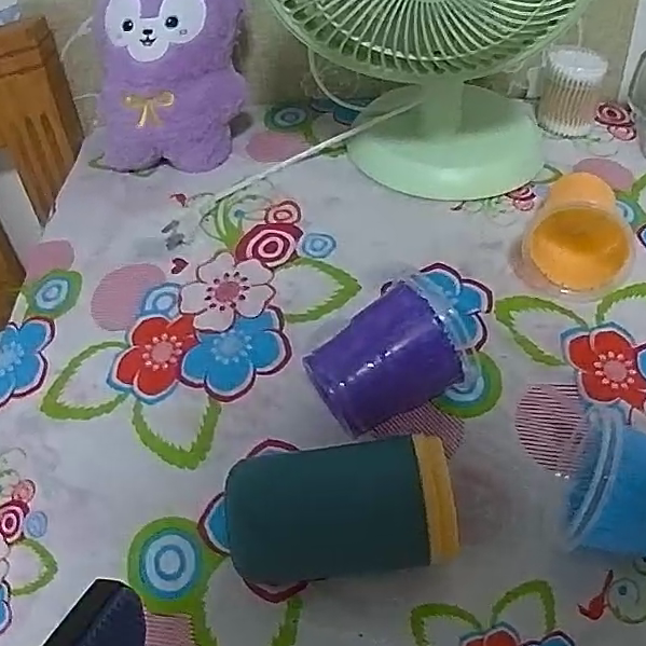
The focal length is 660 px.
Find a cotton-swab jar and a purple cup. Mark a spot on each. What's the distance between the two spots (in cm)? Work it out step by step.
Cotton-swab jar: at (571, 90), depth ≈ 54.4 cm
Purple cup: at (390, 354), depth ≈ 35.4 cm
Gap across the image ≈ 29.8 cm
Depth gap = 54.4 - 35.4 = 19.0 cm
Straight-line distance = √(gap across the image² + depth gap²) = √(29.8² + 19.0²) = 35.3 cm
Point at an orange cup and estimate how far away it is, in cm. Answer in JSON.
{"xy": [579, 238], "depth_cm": 47.6}
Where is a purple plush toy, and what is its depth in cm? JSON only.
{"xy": [169, 44], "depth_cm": 45.6}
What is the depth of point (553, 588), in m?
0.337
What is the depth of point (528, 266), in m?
0.475
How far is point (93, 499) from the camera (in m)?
0.359
